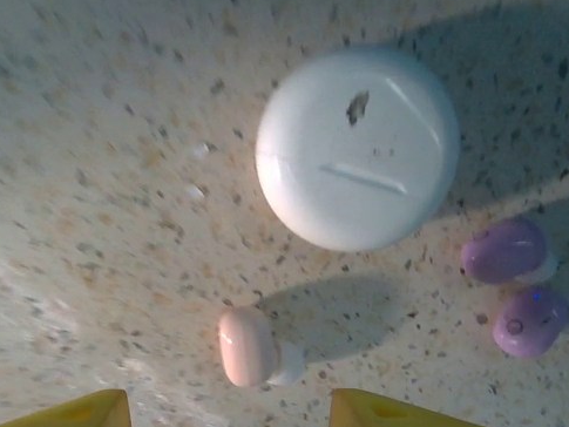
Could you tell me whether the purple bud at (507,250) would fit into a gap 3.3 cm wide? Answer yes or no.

Yes.

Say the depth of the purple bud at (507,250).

Estimated at 12.2 cm.

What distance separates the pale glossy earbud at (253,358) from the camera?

Depth: 11.8 cm.

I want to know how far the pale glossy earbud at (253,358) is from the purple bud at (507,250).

Straight line: 7.4 cm.

